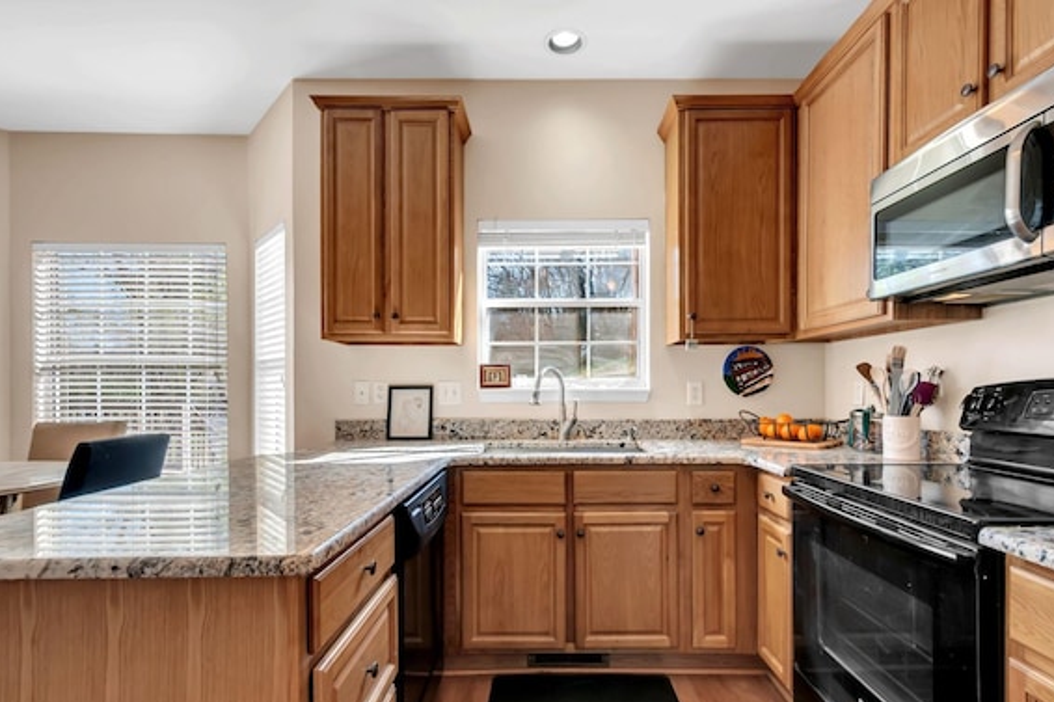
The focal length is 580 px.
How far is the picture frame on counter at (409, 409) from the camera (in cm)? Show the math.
Edge pixels: (409, 384), (409, 440)
Physical size: about 27.8 cm
Apparent size = 440 - 384 = 56 px
Distance = focal length * physical size / apparent size = 580 * 27.8 / 56 = 287.9 cm
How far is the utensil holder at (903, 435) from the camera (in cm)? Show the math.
Edge pixels: (901, 415), (901, 461)
Physical size: about 15.8 cm
Apparent size = 461 - 415 = 46 px
Distance = focal length * physical size / apparent size = 580 * 15.8 / 46 = 199.2 cm
